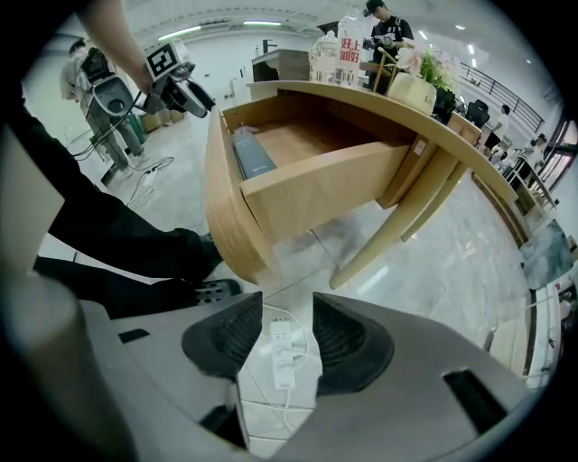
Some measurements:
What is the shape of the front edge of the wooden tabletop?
Curved.
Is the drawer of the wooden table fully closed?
No, it is open.
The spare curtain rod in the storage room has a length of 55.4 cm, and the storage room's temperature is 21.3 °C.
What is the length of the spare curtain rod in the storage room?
The spare curtain rod has a length of 55.4 cm.
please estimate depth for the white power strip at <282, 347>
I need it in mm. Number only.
292
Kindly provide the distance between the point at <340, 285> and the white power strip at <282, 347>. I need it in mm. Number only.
242
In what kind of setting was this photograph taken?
It was taken in a bright indoor room with a glossy, light-coloured tiled floor.
